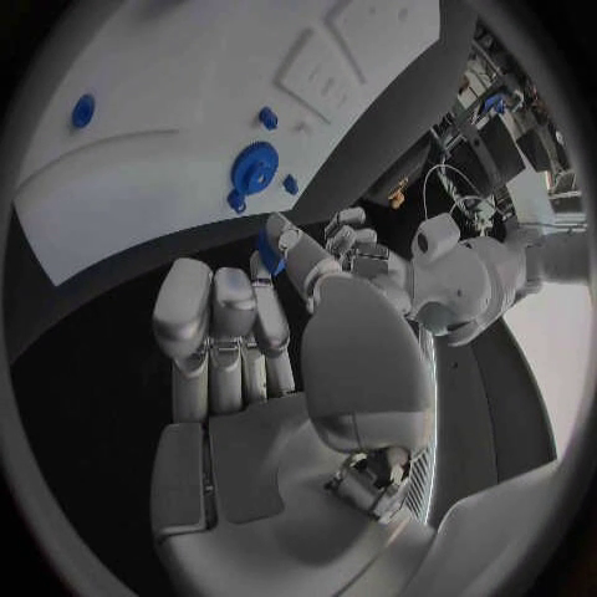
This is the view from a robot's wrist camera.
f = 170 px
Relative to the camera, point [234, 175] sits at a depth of 16.2 cm.
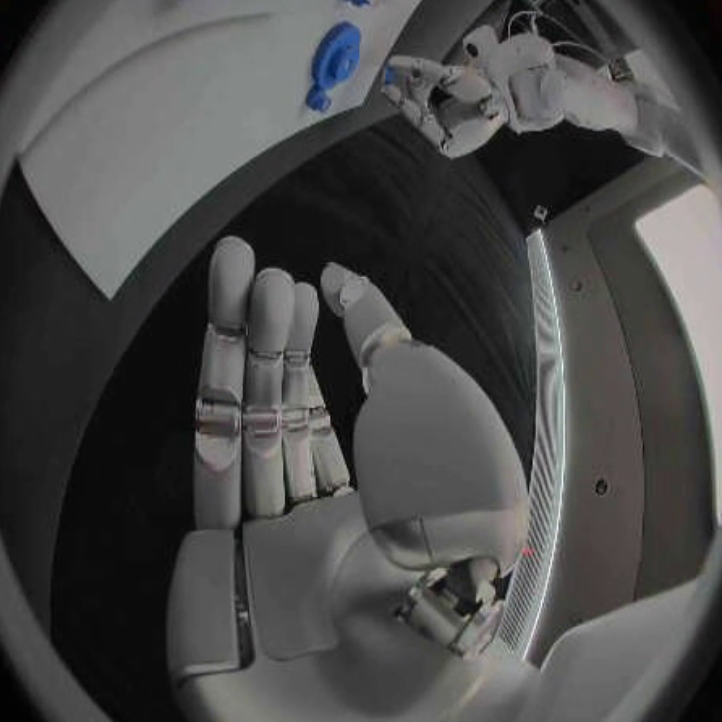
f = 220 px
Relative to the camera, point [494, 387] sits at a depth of 108.6 cm.
